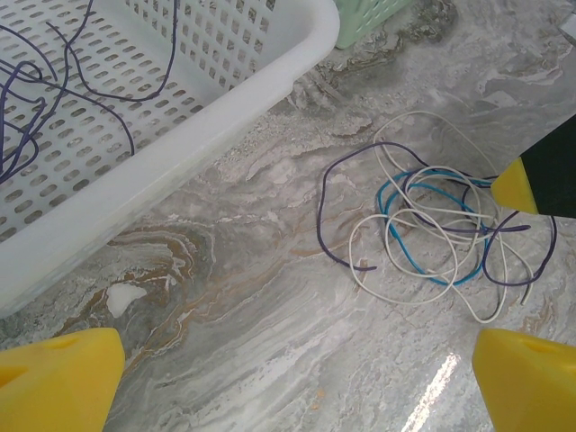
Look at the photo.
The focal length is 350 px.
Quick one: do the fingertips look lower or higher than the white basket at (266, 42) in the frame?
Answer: Lower.
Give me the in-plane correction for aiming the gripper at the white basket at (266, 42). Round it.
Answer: 2 cm to the left, 7 cm up.
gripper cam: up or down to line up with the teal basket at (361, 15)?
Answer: Up.
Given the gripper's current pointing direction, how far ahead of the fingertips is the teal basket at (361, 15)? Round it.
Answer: 26 cm.
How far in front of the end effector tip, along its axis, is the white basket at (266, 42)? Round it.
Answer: 17 cm.
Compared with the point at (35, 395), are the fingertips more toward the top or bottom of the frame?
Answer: Top.
